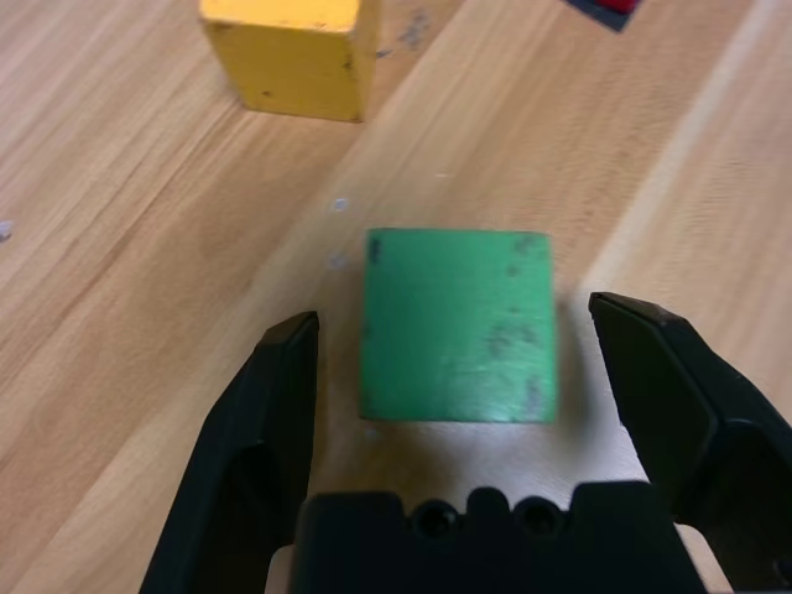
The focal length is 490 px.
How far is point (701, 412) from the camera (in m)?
0.080
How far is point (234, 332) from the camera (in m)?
0.140
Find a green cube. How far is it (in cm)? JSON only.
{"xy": [459, 324], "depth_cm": 10.8}
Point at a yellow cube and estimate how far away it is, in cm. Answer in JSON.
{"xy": [295, 51], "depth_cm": 12.4}
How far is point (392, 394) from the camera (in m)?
0.106
